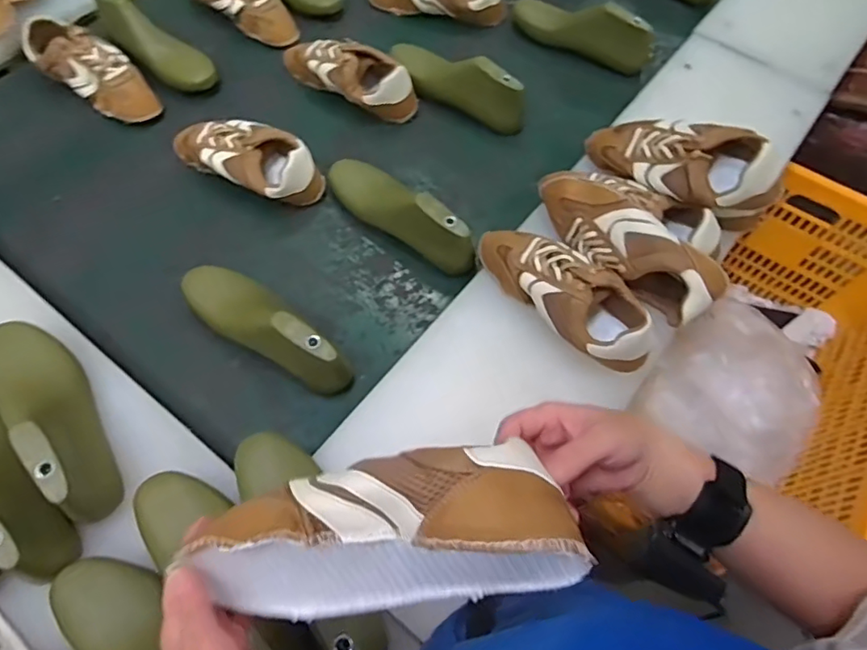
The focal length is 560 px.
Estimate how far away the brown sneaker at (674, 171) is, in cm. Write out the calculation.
Opposite edges: (600, 129), (767, 210)
Actual size parallel to the image plane ≈ 24.2 cm
Size in pixels = √((767 - 600)² + (210 - 129)²) = 186 px
Depth = focal length × actual size / size in pixels = 560 × 24.2 / 186 = 72.9 cm
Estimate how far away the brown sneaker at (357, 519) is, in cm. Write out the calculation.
Opposite edges: (169, 567), (574, 516)
Actual size parallel to the image plane ≈ 24.0 cm
Size in pixels = √((574 - 169)² + (567 - 516)²) = 408 px
Depth = focal length × actual size / size in pixels = 560 × 24.0 / 408 = 32.9 cm
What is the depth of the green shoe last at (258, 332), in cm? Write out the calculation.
Opposite edges: (183, 275), (353, 377)
Actual size parallel to the image plane ≈ 24.6 cm
Size in pixels = √((353 - 183)² + (377 - 275)²) = 198 px
Depth = focal length × actual size / size in pixels = 560 × 24.6 / 198 = 69.6 cm
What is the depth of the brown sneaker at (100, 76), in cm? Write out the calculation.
Opposite edges: (25, 21), (159, 115)
Actual size parallel to the image plane ≈ 26.3 cm
Size in pixels = √((159 - 25)² + (115 - 21)²) = 164 px
Depth = focal length × actual size / size in pixels = 560 × 26.3 / 164 = 89.8 cm
